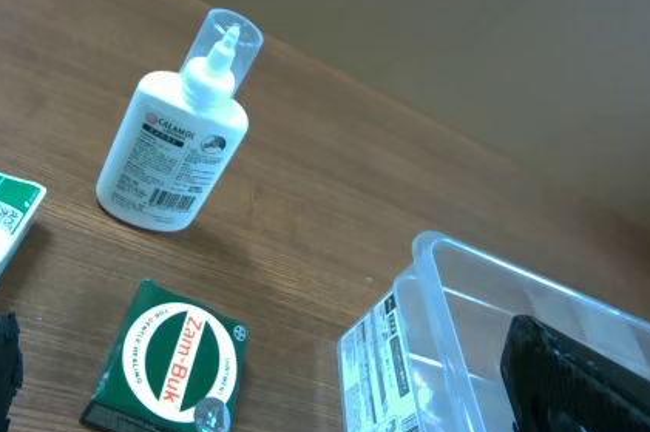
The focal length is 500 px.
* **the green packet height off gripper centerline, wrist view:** down: 0.112 metres
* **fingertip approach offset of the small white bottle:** 0.170 metres
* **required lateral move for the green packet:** left
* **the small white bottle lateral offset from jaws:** left: 0.043 metres
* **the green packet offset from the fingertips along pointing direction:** 0.086 metres
